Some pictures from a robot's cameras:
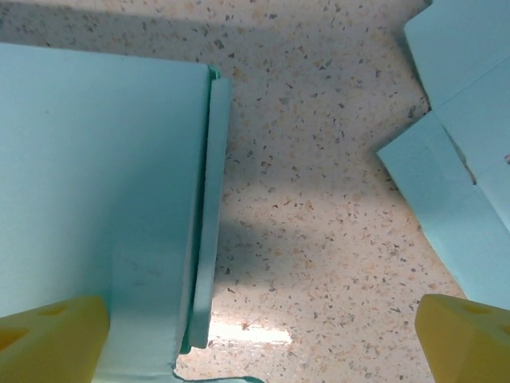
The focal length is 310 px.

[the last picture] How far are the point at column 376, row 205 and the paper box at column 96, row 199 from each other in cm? Measured point to point, the point at column 376, row 205 and the paper box at column 96, row 199 are 12.4 cm apart.
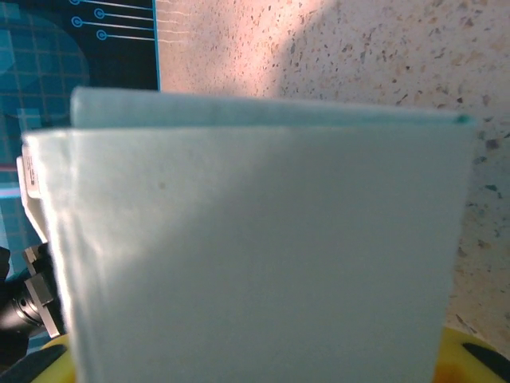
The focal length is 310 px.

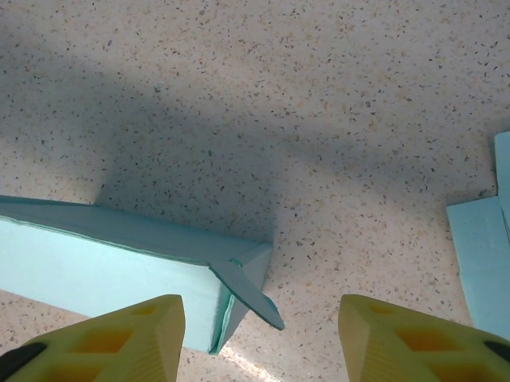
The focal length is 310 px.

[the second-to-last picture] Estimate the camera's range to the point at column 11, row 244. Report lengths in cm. Looking through the camera, the point at column 11, row 244 is about 59.0 cm away.
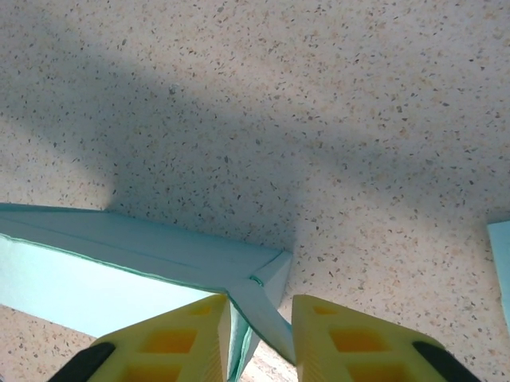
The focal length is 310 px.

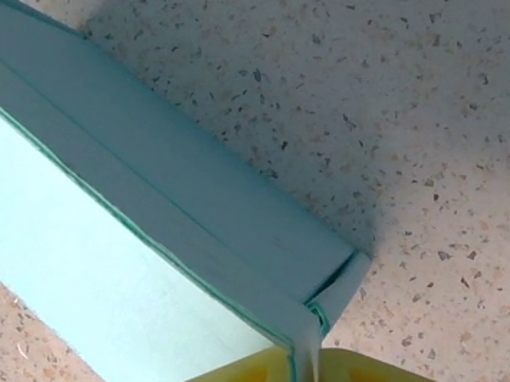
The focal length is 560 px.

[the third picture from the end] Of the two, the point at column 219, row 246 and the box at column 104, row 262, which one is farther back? Of the point at column 219, row 246 and the box at column 104, row 262, the camera is farther from the point at column 219, row 246.
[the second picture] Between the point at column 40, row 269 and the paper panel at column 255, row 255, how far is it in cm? As the crow flies, the paper panel at column 255, row 255 to the point at column 40, row 269 is 20.5 cm.
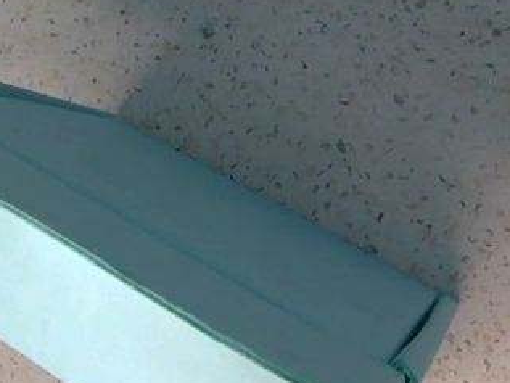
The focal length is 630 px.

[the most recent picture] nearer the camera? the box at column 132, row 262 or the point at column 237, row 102 When the box at column 132, row 262 and the point at column 237, row 102 are compared by distance to the camera, the closer is the box at column 132, row 262.
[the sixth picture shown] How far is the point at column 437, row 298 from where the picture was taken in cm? The point at column 437, row 298 sits 20.3 cm from the camera.
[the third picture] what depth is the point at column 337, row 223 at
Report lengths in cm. The camera sees the point at column 337, row 223 at a depth of 22.5 cm.
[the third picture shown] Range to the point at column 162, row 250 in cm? The point at column 162, row 250 is at a depth of 14.1 cm.
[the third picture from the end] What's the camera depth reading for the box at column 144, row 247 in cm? Seen from the camera, the box at column 144, row 247 lies at a depth of 15.3 cm.
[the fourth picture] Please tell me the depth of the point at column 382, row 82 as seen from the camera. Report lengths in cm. Along the camera's viewing axis, the point at column 382, row 82 is 21.1 cm out.
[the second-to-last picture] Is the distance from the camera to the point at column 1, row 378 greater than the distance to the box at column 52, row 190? yes
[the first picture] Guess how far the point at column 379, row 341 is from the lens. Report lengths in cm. The camera's distance to the point at column 379, row 341 comes out to 16.2 cm.
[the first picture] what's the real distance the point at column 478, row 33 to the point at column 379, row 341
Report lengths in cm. The real-world distance between the point at column 478, row 33 and the point at column 379, row 341 is approximately 15.7 cm.
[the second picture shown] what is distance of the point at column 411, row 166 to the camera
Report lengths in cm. The point at column 411, row 166 is at a depth of 4.8 cm.
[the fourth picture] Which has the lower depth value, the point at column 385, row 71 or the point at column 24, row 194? Of the point at column 385, row 71 and the point at column 24, row 194, the camera is closer to the point at column 385, row 71.
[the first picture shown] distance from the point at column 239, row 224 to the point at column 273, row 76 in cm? The vector from the point at column 239, row 224 to the point at column 273, row 76 has a length of 7.3 cm.
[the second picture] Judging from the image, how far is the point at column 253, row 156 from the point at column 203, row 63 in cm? The real-world distance between the point at column 253, row 156 and the point at column 203, row 63 is approximately 30.1 cm.
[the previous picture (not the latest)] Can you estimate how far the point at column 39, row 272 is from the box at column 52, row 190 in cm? The distance from the box at column 52, row 190 to the point at column 39, row 272 is 1.9 cm.
